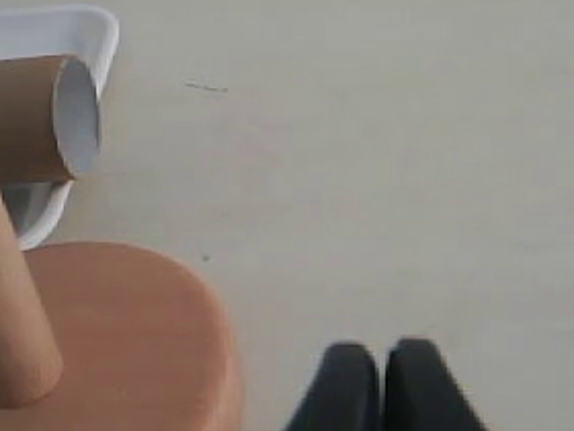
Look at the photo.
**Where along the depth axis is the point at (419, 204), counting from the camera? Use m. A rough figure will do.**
0.39

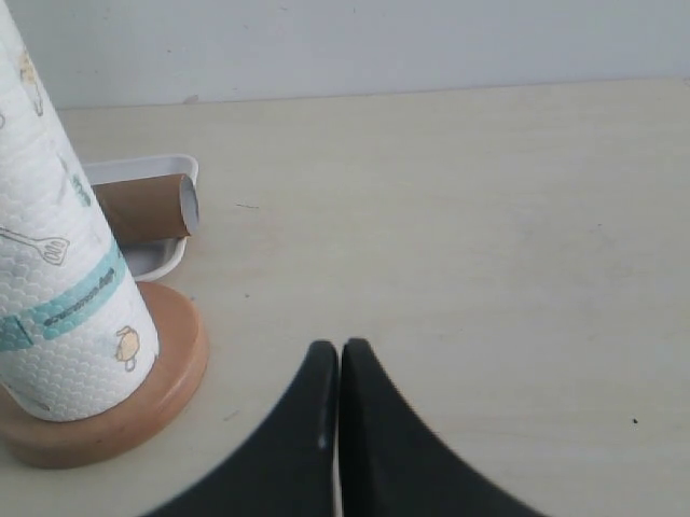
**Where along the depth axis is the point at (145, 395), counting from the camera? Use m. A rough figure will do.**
0.29

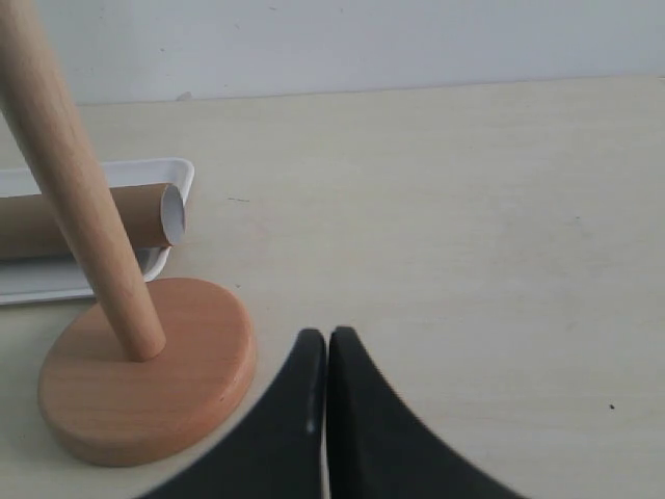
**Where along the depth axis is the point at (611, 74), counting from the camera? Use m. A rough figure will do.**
0.63

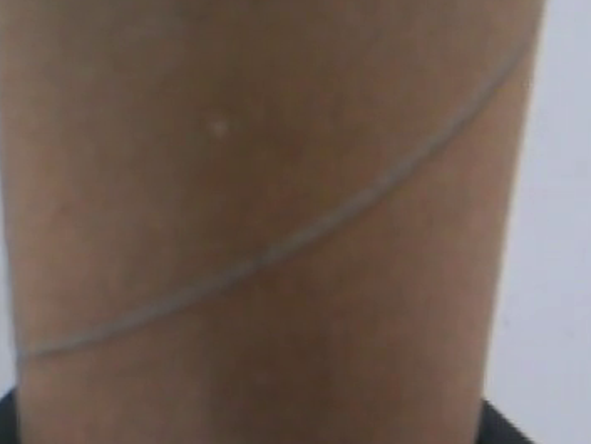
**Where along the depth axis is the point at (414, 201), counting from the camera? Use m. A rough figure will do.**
0.07

